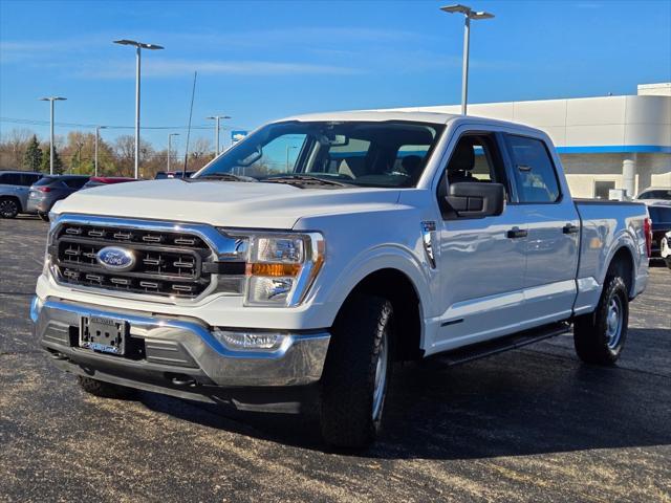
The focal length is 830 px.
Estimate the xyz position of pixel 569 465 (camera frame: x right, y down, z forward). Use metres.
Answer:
(1.26, 1.16, 4.50)

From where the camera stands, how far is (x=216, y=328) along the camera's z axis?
4027 millimetres

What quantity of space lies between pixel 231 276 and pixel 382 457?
1307mm

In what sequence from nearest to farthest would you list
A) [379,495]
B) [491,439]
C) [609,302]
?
[379,495] < [491,439] < [609,302]

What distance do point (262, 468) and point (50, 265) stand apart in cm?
165

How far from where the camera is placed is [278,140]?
6027mm

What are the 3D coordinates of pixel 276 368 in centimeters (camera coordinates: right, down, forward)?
(-29, 56, 402)

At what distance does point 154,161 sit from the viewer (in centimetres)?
7062

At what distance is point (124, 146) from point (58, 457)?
74694mm

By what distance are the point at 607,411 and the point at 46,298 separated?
376cm

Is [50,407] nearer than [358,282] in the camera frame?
No

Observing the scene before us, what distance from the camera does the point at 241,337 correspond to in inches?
158

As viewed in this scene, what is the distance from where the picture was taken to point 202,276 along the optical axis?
4.05 meters

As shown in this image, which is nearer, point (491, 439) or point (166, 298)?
point (166, 298)

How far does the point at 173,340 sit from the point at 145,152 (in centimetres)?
4192

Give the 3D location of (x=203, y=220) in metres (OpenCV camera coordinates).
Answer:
(-0.64, -0.15, 4.05)

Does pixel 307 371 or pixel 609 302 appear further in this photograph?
pixel 609 302

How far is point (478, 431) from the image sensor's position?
5.09m

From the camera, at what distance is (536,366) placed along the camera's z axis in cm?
725

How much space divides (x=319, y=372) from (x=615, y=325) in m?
4.38

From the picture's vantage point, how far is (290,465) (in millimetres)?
4250

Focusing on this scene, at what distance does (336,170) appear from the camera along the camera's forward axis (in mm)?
5508

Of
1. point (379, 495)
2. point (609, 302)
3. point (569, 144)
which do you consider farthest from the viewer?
point (569, 144)
